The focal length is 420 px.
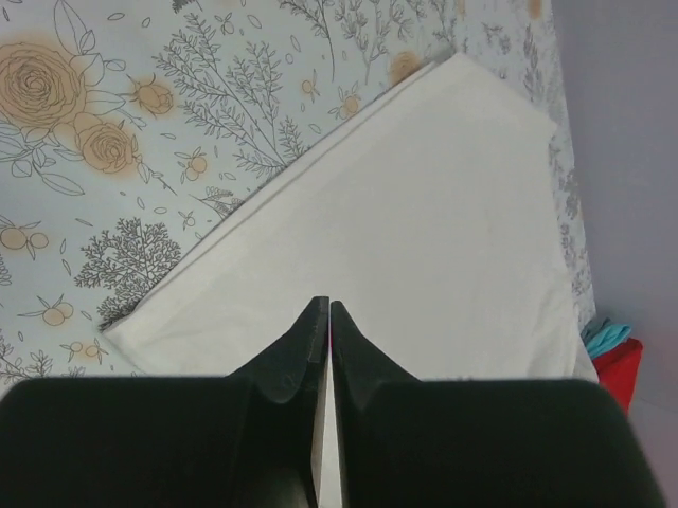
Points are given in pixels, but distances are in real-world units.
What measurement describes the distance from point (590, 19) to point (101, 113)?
515mm

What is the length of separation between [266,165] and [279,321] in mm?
119

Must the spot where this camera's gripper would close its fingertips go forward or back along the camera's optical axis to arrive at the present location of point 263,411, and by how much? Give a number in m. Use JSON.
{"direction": "back", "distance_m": 0.111}

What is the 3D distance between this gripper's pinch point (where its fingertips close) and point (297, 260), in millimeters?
177

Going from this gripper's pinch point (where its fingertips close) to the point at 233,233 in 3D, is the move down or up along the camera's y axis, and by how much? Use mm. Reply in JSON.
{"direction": "up", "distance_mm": 35}

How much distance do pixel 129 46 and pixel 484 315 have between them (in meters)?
0.456

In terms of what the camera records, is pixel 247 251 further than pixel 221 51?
Yes

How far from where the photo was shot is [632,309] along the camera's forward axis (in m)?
0.706

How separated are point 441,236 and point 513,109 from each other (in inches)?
6.67

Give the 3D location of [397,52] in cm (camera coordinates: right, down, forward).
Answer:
(5.5, -16.9, 33.9)

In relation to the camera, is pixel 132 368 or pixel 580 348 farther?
pixel 580 348

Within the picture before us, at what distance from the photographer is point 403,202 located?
1.249ft

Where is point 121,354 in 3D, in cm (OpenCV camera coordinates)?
(-13.1, 6.0, 25.7)

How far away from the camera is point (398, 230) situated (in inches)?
15.17

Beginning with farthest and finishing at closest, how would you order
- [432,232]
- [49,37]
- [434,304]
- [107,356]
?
[434,304] → [432,232] → [107,356] → [49,37]

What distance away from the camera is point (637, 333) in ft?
2.429

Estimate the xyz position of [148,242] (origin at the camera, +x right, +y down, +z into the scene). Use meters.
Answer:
(-0.111, -0.009, 0.253)

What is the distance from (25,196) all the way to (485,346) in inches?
19.69

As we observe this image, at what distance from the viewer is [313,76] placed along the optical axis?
0.297 m

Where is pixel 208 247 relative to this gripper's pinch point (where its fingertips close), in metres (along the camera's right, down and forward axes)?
(-0.080, -0.025, 0.128)

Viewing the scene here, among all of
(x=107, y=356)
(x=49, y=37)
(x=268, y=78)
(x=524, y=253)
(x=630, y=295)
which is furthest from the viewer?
(x=630, y=295)

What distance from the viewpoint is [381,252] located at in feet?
1.240

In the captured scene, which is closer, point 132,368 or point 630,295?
point 132,368

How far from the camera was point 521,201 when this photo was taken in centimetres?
50.8

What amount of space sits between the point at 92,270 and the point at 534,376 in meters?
0.635

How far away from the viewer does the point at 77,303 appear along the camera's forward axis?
0.776ft

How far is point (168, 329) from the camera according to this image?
10.74 inches
